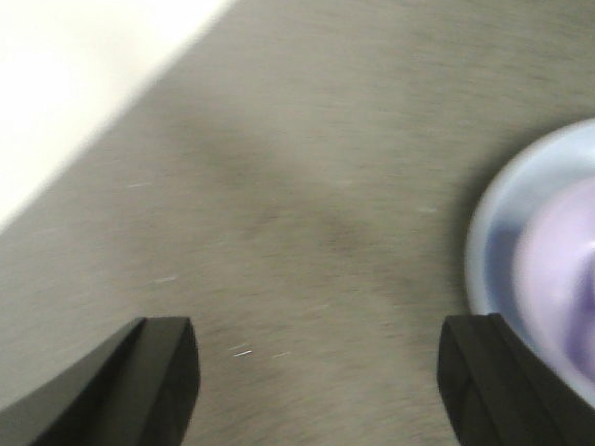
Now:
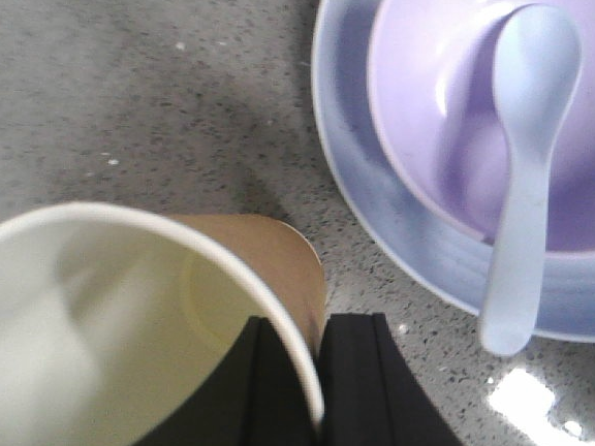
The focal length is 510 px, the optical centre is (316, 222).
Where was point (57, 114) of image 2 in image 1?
[284, 269]
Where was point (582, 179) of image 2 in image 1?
out of view
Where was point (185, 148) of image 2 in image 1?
[371, 305]
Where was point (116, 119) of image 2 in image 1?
[325, 278]
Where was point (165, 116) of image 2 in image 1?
[360, 281]
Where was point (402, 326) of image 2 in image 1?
out of view
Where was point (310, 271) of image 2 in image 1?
hidden
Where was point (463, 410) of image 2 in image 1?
out of view
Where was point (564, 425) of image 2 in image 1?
out of view
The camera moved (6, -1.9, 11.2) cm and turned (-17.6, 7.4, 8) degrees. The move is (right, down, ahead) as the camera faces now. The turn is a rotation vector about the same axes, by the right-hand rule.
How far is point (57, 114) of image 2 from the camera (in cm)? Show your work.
Match in image 1: (284, 269)
Lens distortion: small
Corrected for the turn = (284, 269) rotated by (17.6, -7.4, -8) degrees = (211, 119)
Disparity in x = 211 - 57 = 154 px
Pixels from centre = 211 - 316 = -105 px
Depth = (focal length * move right - pixels from centre * move ahead) / disparity = (510 * 6 - (-105) * 11.2) / 154 = (3060 - (-1176)) / 154 = 4236 / 154 = 27.5 cm
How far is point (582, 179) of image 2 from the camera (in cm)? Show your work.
Match in image 1: out of view, so can't triangulate
Estimated depth ≈ 21.3 cm
